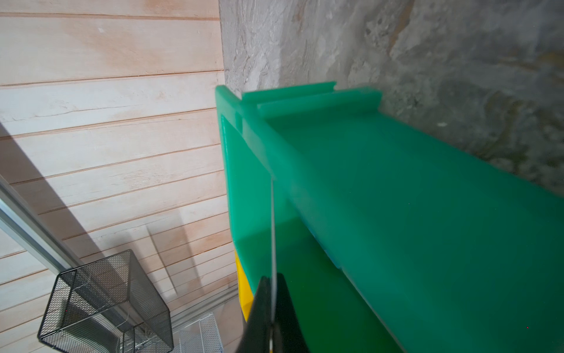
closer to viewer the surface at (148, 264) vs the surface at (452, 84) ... The surface at (452, 84).
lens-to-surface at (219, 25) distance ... 12.8 inches.
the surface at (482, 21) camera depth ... 2.6 inches.
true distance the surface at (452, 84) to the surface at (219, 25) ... 13.9 inches.
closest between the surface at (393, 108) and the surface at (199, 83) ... The surface at (393, 108).
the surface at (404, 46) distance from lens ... 3.5 inches.
